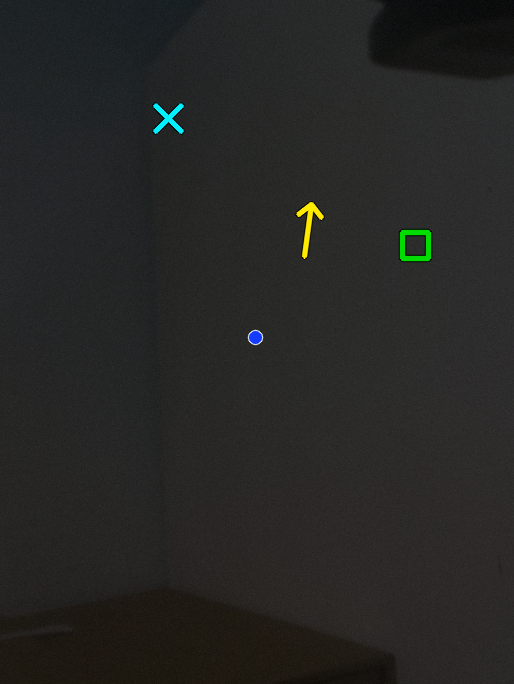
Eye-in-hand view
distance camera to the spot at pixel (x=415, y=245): 428 mm
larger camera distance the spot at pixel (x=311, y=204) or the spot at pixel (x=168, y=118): the spot at pixel (x=168, y=118)
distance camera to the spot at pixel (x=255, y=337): 598 mm
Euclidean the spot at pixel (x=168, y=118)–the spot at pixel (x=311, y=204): 268 mm
